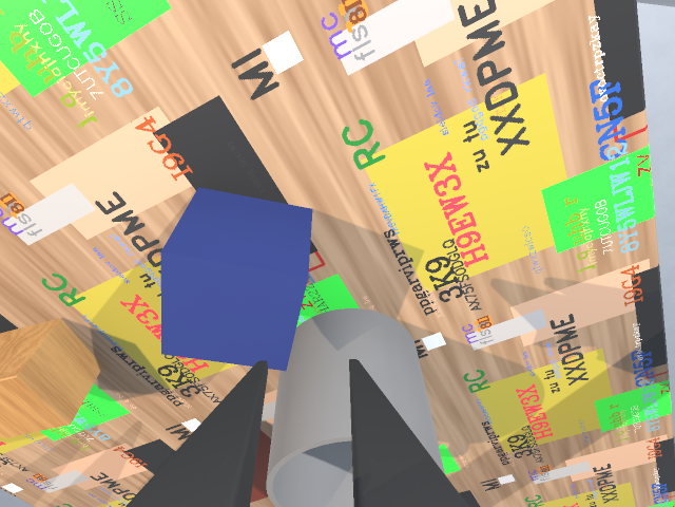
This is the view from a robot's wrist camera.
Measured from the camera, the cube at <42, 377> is 228 millimeters away.
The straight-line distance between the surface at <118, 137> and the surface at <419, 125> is 134 millimeters.
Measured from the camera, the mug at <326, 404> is 198 millimeters away.
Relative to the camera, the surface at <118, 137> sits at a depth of 190 millimeters.
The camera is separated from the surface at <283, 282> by 167 millimeters.
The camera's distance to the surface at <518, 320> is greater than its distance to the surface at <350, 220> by 41 millimeters.
